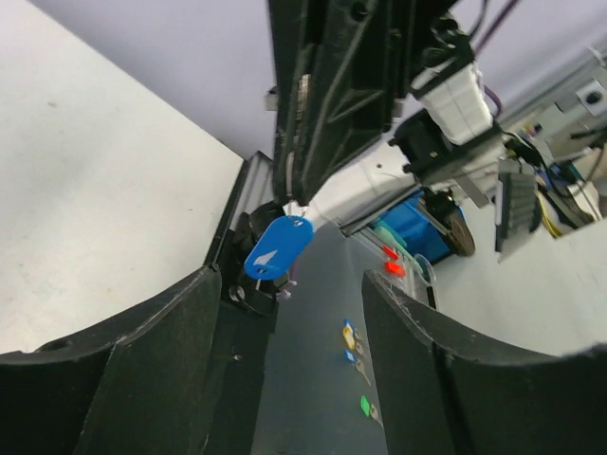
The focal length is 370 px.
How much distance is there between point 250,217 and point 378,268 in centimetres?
49.4

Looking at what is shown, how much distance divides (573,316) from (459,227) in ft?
2.672

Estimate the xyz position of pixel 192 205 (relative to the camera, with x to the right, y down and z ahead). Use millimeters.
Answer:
(-194, -47, 661)

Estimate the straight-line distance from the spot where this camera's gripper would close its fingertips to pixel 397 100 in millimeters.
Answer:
116

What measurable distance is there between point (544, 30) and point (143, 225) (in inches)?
28.94

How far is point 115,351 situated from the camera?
0.069m

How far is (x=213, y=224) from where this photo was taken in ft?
2.207

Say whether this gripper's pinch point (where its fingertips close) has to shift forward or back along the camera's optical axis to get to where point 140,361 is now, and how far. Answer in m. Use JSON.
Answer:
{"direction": "back", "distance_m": 0.072}

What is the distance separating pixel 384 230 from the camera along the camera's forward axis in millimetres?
1114

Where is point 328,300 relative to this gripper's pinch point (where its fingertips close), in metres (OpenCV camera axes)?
(0.062, 0.128, 0.635)

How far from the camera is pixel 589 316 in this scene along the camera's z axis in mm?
1937

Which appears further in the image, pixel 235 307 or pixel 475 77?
pixel 235 307

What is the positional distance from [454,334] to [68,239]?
529 mm

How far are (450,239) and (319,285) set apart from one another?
1.201m

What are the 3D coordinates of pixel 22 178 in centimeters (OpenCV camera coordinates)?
(-36.8, -7.0, 48.5)

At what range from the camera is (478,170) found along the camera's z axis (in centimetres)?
82.7

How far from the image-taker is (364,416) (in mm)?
689

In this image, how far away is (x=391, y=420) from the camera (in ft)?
0.315

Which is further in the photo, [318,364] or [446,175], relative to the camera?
[318,364]

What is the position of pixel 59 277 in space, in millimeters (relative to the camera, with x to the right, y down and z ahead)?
(-299, 56, 456)

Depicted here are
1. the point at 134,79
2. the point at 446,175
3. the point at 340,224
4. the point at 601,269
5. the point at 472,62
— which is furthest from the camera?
the point at 601,269

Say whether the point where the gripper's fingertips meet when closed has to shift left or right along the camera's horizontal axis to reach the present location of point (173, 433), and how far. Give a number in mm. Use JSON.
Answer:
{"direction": "left", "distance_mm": 29}

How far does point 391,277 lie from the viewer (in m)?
1.007

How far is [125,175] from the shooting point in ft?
1.955

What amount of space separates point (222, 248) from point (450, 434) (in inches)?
24.01

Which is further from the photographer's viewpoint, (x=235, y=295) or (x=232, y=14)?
(x=232, y=14)

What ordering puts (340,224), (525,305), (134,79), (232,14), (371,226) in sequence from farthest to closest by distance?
(525,305)
(371,226)
(340,224)
(134,79)
(232,14)
